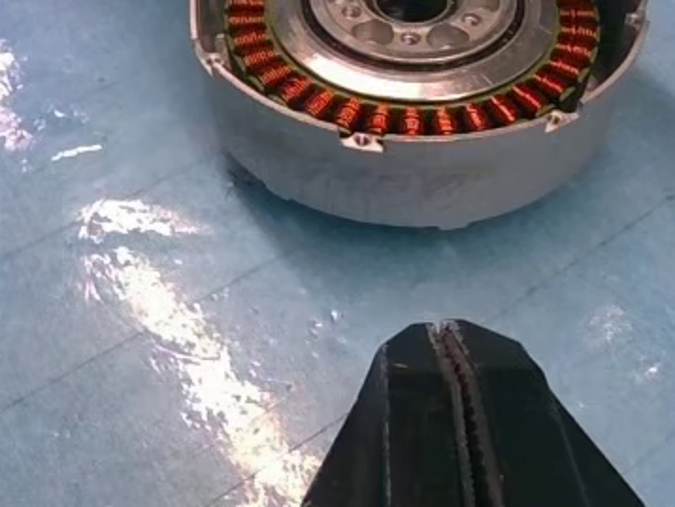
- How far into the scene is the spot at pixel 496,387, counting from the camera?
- 7.7 cm.
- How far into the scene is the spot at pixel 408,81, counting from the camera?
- 14.7 cm.
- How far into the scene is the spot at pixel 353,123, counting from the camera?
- 14.3 cm.
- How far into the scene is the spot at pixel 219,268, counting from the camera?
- 15.7 cm.
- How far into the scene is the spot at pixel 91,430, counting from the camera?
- 13.7 cm.
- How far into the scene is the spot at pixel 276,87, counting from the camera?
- 14.9 cm.
